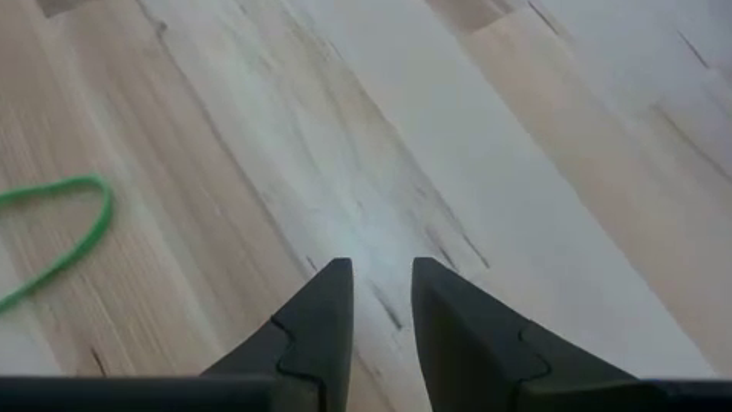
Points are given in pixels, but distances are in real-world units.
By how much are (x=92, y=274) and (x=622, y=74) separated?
21.0 centimetres

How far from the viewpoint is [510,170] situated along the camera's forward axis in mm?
184

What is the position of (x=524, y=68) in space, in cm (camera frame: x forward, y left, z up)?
(19.8, -6.2, 5.4)

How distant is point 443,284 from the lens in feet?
0.303

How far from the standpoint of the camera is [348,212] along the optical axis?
17.1 cm

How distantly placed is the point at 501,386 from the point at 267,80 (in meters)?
0.146

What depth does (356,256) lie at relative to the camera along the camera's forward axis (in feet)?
0.547

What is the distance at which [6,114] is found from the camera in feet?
0.537

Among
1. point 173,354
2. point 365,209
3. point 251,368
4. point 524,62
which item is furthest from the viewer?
point 524,62

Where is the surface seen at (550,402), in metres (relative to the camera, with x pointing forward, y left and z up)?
(0.054, -0.019, -0.021)

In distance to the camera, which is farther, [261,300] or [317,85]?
[317,85]

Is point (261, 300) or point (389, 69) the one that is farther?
point (389, 69)

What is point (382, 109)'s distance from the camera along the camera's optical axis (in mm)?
184

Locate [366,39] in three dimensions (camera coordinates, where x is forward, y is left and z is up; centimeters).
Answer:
(19.2, 0.0, 6.5)

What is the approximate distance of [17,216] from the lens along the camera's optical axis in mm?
155

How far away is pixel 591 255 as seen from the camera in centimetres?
17.9

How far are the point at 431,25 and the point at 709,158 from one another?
0.119m

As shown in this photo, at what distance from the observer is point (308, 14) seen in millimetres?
192

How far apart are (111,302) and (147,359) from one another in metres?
0.021

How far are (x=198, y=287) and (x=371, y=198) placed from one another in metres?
0.065

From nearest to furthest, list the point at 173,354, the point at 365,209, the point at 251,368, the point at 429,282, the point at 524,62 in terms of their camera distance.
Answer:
1. the point at 251,368
2. the point at 429,282
3. the point at 173,354
4. the point at 365,209
5. the point at 524,62

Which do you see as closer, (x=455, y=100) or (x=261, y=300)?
(x=261, y=300)

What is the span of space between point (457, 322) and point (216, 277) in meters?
0.102
